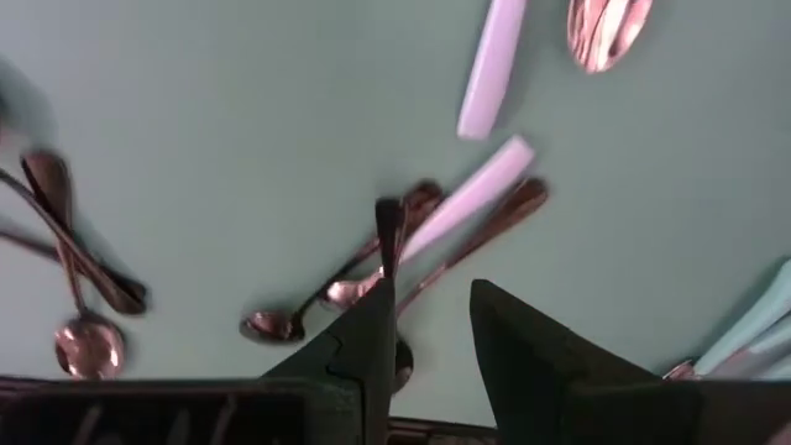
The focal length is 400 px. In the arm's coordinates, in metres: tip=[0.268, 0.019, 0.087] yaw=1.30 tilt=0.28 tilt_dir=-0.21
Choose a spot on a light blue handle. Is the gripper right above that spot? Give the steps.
Light blue handle: at (749, 324)
Where the gripper would land: (417, 147)
Gap right in the picture: about 0.232 m
Gap up in the picture: about -0.136 m
Picture right, in the arm's axes = (cos(yaw), sin(yaw)) = (cos(1.30), sin(1.30)) = (0.267, 0.964)
Picture up, in the arm's axes = (-sin(yaw), cos(yaw)) = (-0.964, 0.267)
Move = gap right * picture right + gap up * picture up = 0.232 * (0.267, 0.964) + (-0.136) * (-0.964, 0.267) = (0.193, 0.187) m
New position = tip + move = (0.268, 0.019) + (0.193, 0.187) = (0.461, 0.206) m
Length of the move = sqrt(0.193^2 + 0.187^2) = 0.269 m
Lined up (within 0.02 m)? 0.269 >= 0.02, so no
